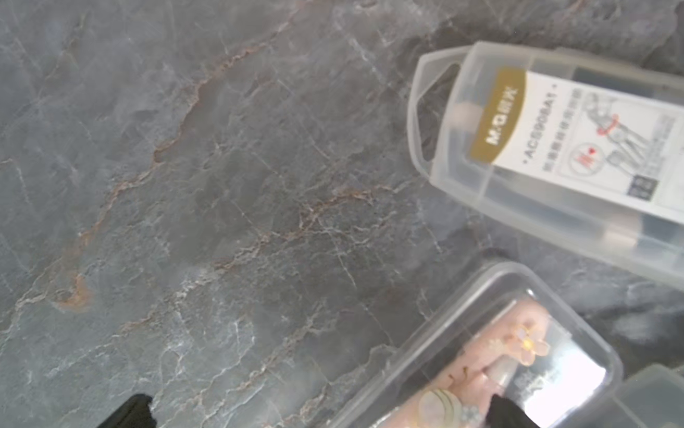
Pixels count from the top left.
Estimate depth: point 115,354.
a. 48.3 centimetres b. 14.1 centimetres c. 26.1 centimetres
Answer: b
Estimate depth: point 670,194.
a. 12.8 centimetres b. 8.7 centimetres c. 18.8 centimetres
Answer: b
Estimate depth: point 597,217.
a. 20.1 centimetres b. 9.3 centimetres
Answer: b
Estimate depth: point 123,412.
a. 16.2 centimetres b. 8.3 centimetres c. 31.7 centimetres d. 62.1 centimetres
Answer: b
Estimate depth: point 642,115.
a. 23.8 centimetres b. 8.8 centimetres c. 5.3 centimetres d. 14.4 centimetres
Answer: b
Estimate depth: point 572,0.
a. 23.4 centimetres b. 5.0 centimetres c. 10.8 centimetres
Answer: c
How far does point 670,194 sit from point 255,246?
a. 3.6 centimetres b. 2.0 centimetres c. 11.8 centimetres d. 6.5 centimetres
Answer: c
